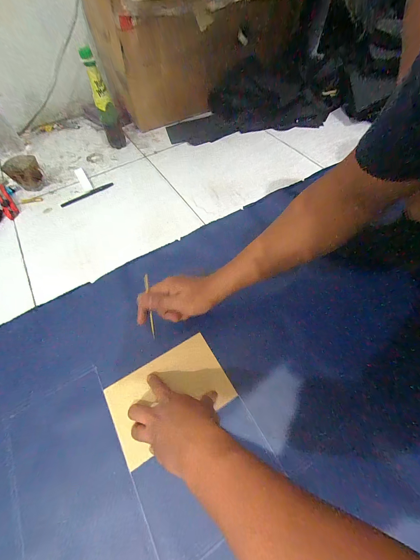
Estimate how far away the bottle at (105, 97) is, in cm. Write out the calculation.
Edges: (84, 46), (119, 148)
Real size: about 31.4 cm
Size in pixels = sqrt((119 - 84)^2 + (148 - 46)^2) = 108 px
Focal length: about 230 px
Distance from the camera = focal length * real size / size in pixels = 230 * 31.4 / 108 = 66.9 cm
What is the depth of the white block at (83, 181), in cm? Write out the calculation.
Edges: (77, 168), (89, 191)
Real size: about 7.4 cm
Size in pixels = sqrt((89 - 77)^2 + (191 - 168)^2) = 26 px
Distance from the camera = focal length * real size / size in pixels = 230 * 7.4 / 26 = 65.5 cm
